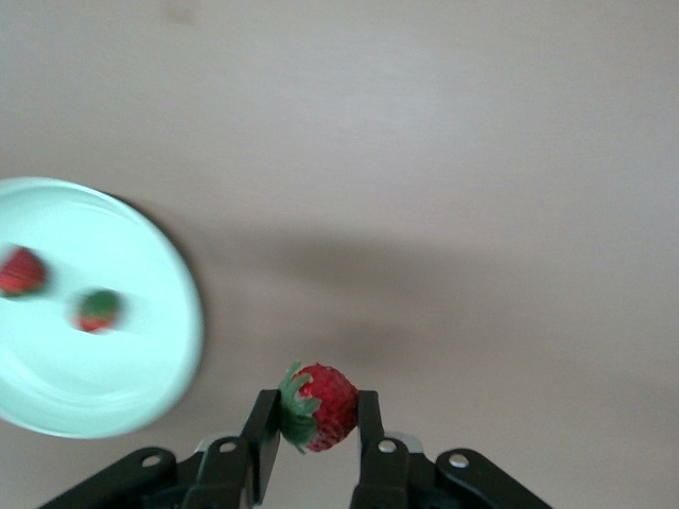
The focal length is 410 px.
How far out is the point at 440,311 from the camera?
1.036ft

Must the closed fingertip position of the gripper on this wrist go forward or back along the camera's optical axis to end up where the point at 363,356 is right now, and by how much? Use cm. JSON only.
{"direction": "forward", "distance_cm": 16.1}

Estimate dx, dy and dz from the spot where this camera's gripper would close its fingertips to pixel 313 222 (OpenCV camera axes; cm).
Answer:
(-1.1, -9.0, 14.1)

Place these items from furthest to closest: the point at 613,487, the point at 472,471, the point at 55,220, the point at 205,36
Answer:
the point at 613,487
the point at 55,220
the point at 205,36
the point at 472,471

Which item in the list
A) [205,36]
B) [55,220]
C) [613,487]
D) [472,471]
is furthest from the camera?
[613,487]

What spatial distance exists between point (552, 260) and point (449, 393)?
131 millimetres

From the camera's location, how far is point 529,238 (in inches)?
11.89

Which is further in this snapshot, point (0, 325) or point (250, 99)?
point (0, 325)

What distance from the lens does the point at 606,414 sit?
328 mm

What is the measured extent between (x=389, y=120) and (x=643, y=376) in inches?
11.05

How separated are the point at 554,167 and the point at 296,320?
22.1cm

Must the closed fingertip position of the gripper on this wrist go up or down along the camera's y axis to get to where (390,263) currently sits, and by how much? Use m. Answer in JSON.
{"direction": "up", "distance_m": 0.059}

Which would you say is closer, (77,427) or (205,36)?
(205,36)

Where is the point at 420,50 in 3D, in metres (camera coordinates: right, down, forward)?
(0.053, -0.143, 0.279)

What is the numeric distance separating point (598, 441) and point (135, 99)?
0.447 m

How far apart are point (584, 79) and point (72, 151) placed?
1.207ft

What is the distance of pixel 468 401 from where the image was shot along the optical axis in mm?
330

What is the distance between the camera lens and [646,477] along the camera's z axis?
0.339 metres

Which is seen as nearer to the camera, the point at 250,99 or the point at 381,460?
the point at 381,460

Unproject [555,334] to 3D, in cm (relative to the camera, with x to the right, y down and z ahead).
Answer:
(16.5, 5.8, 31.6)

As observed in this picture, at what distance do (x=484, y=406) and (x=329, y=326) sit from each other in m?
0.142

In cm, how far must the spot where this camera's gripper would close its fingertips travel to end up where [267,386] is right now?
18.1

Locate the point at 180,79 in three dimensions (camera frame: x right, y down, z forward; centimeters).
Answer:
(-11.4, -12.7, 28.8)

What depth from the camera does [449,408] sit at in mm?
332

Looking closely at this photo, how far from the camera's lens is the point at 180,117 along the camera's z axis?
0.294 metres

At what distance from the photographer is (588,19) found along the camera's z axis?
0.271 metres

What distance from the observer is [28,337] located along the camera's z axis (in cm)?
32.8
